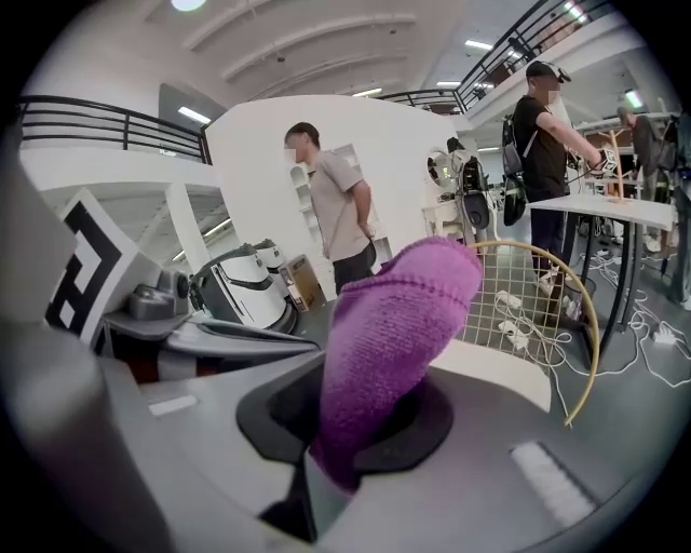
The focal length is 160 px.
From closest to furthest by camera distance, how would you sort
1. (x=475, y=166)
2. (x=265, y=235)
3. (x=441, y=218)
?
1. (x=475, y=166)
2. (x=441, y=218)
3. (x=265, y=235)

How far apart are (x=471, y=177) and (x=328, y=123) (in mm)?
1943

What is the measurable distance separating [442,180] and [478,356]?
2.507 meters

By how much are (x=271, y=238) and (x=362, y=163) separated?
1.700 metres

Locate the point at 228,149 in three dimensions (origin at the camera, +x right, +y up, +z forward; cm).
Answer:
(-202.1, 206.9, 193.9)

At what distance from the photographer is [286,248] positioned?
93.00 inches

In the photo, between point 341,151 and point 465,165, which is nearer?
point 465,165

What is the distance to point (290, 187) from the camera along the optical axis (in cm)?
202.7

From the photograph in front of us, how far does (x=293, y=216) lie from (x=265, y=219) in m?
0.498

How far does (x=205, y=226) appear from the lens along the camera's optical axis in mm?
3911

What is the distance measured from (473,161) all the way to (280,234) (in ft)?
8.712

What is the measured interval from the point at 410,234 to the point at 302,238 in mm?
1576

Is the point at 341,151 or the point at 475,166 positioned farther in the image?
the point at 341,151

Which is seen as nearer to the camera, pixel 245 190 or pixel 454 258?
pixel 454 258

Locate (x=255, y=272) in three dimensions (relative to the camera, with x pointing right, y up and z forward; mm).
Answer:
(-941, 17, 1487)

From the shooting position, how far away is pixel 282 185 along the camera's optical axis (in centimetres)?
203.8

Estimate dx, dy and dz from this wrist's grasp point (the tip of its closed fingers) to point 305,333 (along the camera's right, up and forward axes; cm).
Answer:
(-46.2, -55.5, 149.8)

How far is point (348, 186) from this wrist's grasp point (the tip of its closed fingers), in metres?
0.825

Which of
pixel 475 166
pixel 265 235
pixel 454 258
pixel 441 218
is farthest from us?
pixel 265 235

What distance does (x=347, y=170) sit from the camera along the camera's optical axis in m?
0.759

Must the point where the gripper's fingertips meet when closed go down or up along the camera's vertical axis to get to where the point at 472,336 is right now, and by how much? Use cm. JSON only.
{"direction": "down", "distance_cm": 34.3}

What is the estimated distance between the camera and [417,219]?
2.230m

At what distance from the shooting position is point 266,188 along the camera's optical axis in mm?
2089

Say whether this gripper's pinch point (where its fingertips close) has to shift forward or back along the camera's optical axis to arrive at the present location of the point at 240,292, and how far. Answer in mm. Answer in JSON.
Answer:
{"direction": "forward", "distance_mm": 1251}

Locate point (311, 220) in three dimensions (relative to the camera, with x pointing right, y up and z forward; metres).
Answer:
(-0.533, 0.734, 2.148)

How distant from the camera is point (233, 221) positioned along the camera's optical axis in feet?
7.802

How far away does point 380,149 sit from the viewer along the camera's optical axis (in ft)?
6.188
